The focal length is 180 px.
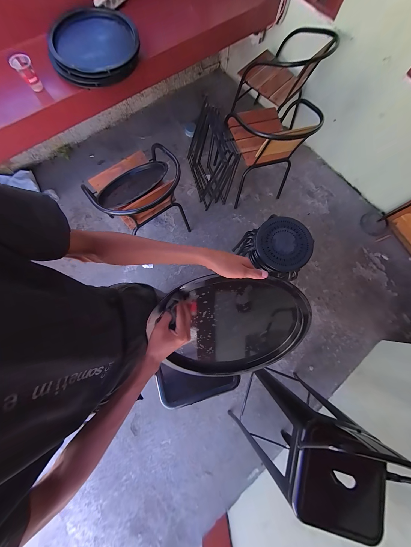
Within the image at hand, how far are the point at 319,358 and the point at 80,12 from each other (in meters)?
2.653

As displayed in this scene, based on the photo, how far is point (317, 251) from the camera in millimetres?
1637

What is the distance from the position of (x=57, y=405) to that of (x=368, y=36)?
2.341m

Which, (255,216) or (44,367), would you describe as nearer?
(44,367)

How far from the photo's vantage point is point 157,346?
37.9 cm

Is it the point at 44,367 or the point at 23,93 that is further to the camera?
the point at 23,93

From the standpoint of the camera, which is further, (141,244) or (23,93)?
(23,93)

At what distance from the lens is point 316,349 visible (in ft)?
4.673

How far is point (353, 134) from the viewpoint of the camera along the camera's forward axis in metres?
1.556

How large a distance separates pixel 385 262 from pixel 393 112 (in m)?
1.151

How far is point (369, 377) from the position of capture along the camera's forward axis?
1.283 metres

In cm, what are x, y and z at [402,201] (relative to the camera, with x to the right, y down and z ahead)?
(173.9, -63.1, 160.3)

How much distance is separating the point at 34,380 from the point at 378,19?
2.312 metres

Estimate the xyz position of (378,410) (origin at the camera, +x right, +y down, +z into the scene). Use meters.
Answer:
(1.025, 0.816, 1.081)

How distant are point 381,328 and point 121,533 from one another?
2.313m

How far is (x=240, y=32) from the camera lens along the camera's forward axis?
1.340 m

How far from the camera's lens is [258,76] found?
4.807ft

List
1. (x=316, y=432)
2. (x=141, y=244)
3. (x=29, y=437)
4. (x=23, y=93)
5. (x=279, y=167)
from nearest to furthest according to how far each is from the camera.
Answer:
(x=29, y=437), (x=141, y=244), (x=316, y=432), (x=23, y=93), (x=279, y=167)

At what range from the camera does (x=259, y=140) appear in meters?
1.310

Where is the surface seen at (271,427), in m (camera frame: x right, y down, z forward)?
(0.475, 1.104, 1.300)

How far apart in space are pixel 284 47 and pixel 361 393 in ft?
8.859

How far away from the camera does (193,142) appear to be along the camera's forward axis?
1.696m

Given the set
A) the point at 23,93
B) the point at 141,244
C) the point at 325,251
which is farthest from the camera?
the point at 325,251
